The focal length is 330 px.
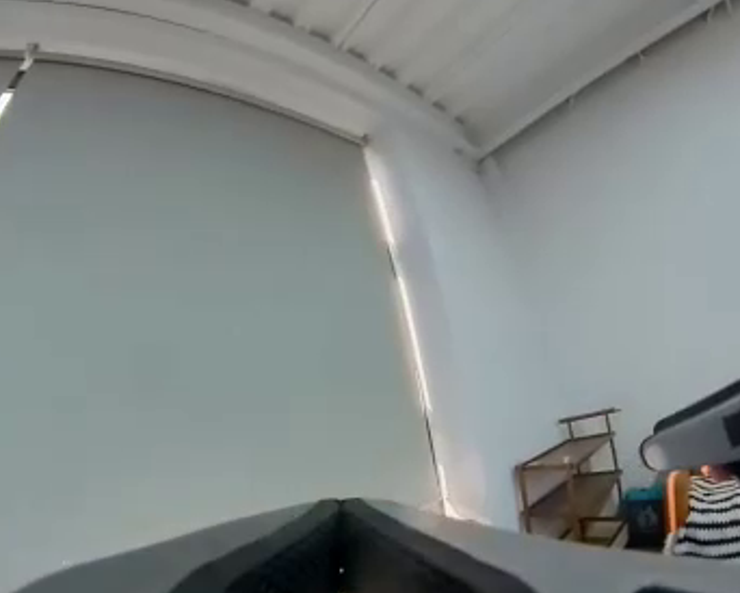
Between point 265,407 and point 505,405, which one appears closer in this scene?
point 265,407

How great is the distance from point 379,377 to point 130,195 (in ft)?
3.793

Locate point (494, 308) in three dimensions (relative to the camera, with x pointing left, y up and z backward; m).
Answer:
(-0.692, -0.057, -1.782)

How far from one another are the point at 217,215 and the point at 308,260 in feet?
1.305

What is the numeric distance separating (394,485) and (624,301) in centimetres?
172.4

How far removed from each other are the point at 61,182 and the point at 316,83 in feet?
4.156

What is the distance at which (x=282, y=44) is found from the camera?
139.1cm

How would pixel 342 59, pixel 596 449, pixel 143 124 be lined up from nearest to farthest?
pixel 143 124
pixel 596 449
pixel 342 59

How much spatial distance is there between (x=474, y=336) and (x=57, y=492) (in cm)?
164.8

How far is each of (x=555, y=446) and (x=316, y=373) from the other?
1504 millimetres

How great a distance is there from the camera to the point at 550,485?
149.8cm

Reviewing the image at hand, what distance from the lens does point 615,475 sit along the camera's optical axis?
1.480 metres

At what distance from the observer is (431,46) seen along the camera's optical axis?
5.798 ft

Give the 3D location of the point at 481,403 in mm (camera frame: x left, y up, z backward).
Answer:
(-502, -464, -1370)

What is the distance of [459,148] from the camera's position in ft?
7.848

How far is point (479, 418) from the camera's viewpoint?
131.5 centimetres

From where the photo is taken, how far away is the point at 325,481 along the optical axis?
3.174 ft

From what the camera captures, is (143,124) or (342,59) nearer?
(143,124)

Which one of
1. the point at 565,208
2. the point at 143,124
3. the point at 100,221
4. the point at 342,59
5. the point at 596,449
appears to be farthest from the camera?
the point at 565,208

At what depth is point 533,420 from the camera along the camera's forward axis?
64.26 inches

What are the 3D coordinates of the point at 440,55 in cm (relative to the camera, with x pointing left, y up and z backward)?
(-45.9, 150.6, -183.3)

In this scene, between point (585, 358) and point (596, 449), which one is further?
point (585, 358)

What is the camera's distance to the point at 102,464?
584mm
